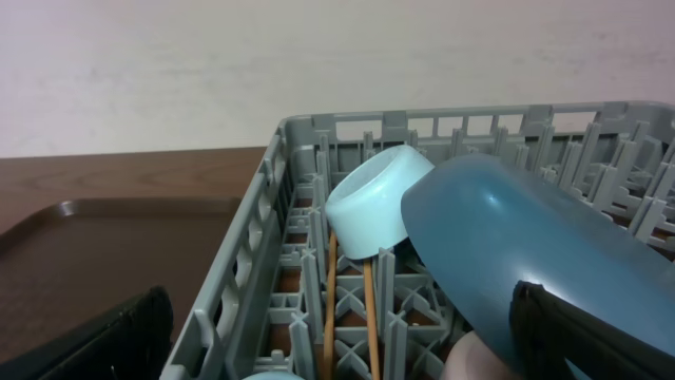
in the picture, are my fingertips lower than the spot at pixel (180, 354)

No.

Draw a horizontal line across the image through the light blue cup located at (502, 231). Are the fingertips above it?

No.

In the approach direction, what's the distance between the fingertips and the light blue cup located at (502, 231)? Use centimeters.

6.1 centimeters.

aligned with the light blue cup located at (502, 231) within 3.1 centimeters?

No.

